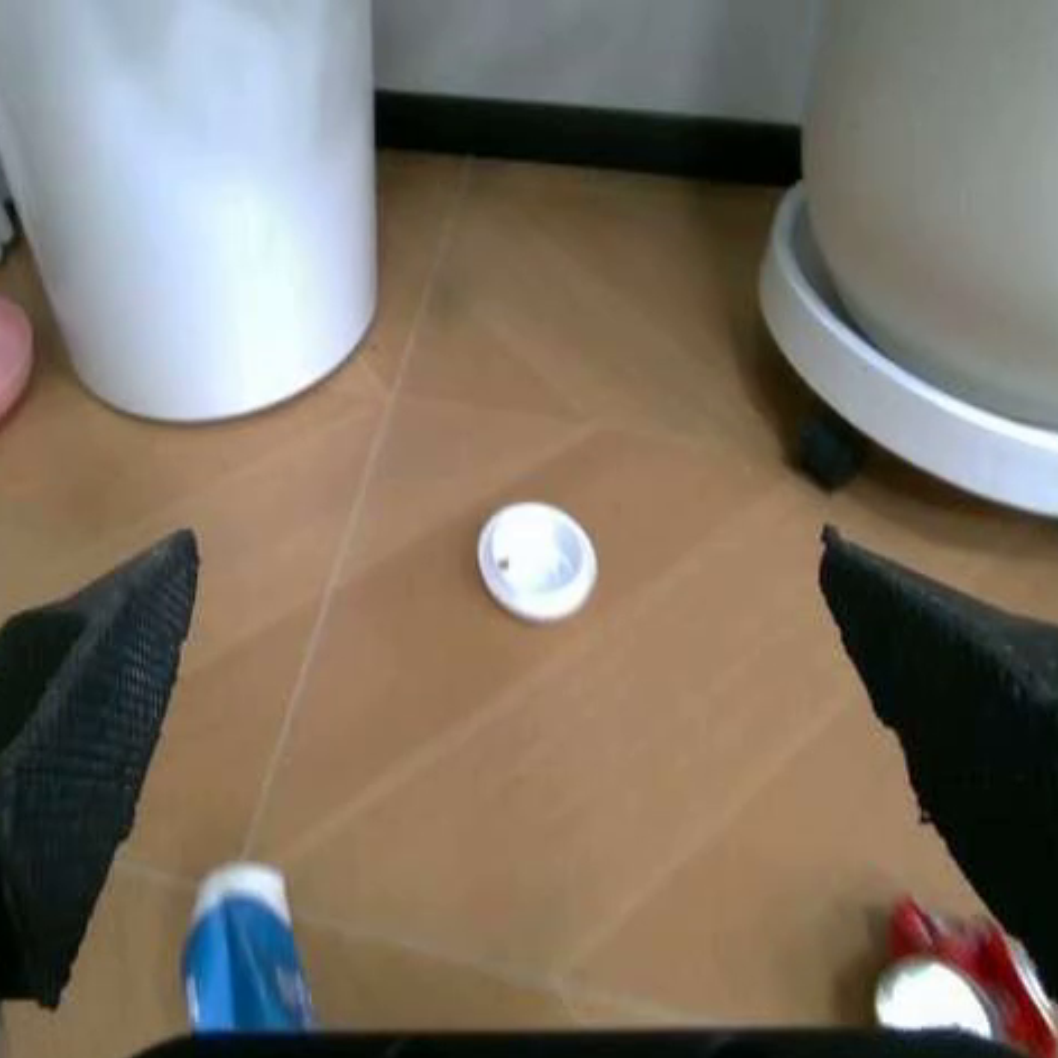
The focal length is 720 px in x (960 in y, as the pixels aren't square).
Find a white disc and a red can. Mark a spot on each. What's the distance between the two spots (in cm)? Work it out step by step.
White disc: at (539, 559), depth: about 57.2 cm
Red can: at (942, 989), depth: about 35.4 cm
Gap in the image plane: about 23.1 cm
Depth gap = 57.2 - 35.4 = 21.8 cm
Total distance = sqrt(gap in the image plane^2 + depth gap^2) = sqrt(23.1^2 + 21.8^2) = 31.8 cm
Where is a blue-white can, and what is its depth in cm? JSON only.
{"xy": [240, 982], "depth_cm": 36.3}
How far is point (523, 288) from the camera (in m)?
0.82
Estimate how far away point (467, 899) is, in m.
0.44
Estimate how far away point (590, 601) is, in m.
0.57
